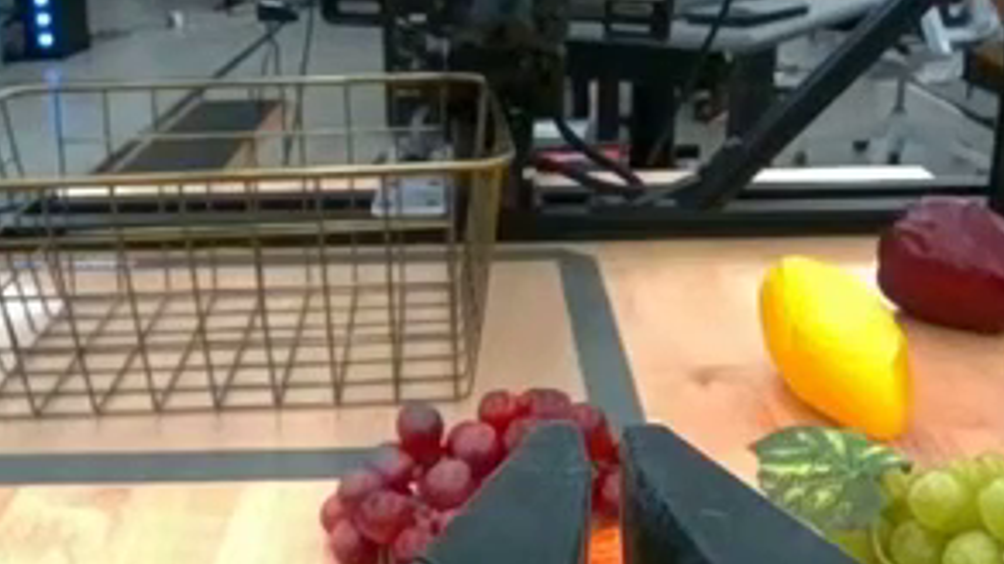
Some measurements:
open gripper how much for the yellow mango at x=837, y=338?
2.2in.
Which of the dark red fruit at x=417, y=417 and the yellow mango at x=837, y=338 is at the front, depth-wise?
The dark red fruit.
